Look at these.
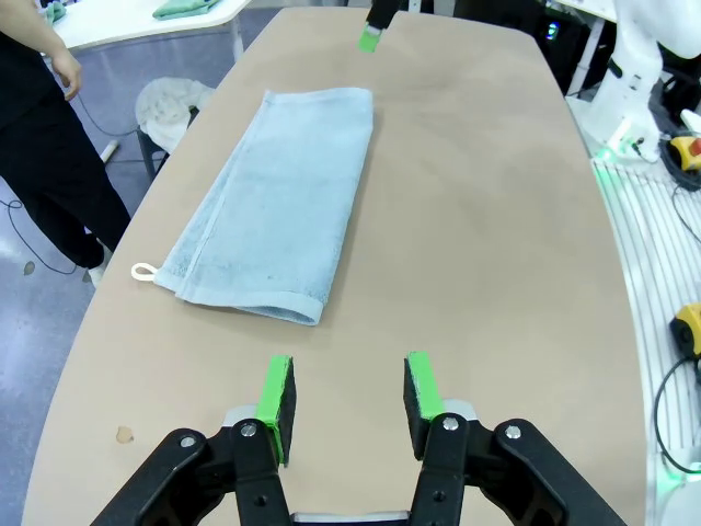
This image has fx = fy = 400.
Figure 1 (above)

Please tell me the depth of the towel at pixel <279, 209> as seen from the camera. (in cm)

44.0

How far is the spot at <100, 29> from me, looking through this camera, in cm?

84.8

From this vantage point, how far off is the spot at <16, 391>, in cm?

113.9

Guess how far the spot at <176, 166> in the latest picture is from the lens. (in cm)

48.8

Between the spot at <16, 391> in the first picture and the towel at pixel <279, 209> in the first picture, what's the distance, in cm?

154.7

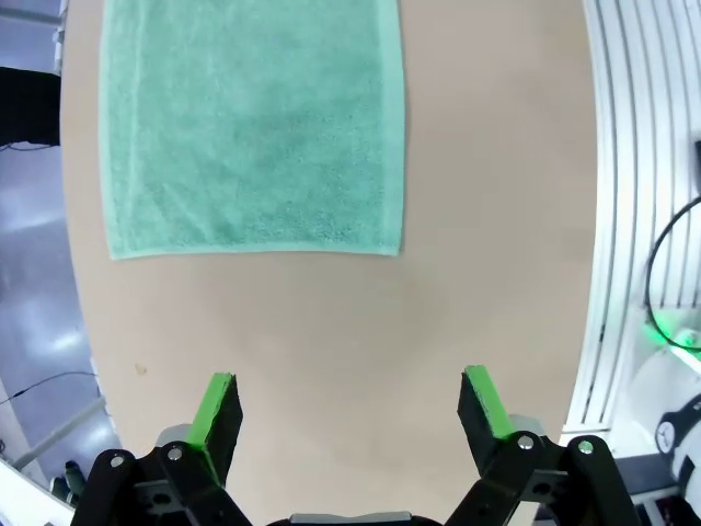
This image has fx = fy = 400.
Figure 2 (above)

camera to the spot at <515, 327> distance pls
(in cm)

32.8

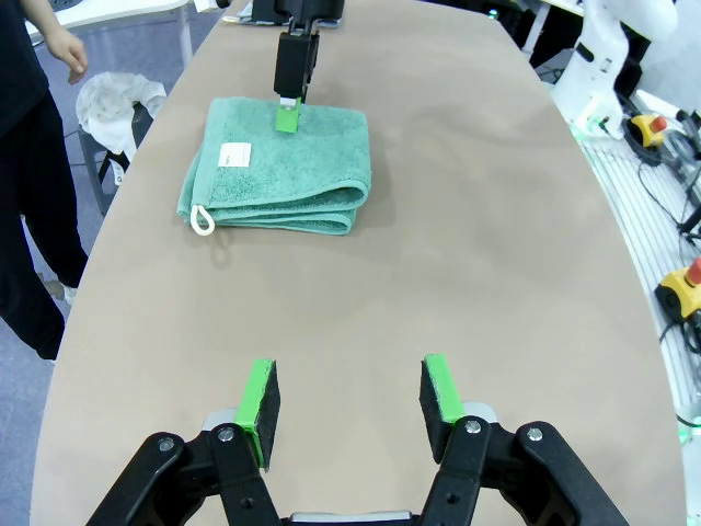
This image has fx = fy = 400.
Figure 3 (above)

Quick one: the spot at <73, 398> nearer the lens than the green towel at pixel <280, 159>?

Yes

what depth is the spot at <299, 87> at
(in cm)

34.3

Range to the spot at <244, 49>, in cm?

55.0

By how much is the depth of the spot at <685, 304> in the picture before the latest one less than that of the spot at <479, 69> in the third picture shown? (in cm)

19.9

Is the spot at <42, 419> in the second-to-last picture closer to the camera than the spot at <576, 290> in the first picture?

No

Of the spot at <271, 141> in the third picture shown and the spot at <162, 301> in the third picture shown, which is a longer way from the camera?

spot at <271, 141> in the third picture shown

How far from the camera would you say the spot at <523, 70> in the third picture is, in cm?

62.4

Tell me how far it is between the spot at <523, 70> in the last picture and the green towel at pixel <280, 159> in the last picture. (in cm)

52.3

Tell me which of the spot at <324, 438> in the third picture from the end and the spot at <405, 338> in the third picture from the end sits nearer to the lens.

spot at <324, 438> in the third picture from the end

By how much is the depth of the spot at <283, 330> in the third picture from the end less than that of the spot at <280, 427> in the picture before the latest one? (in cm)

5.6

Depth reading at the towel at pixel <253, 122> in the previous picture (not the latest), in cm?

33.9

